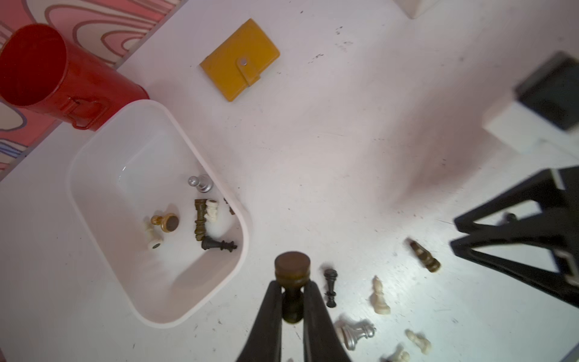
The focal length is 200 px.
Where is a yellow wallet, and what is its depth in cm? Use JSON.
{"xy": [234, 65], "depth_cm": 30.3}
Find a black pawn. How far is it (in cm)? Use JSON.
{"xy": [330, 274], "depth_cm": 25.9}
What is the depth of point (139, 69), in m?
0.34
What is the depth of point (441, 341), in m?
0.25
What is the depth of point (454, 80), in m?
0.28
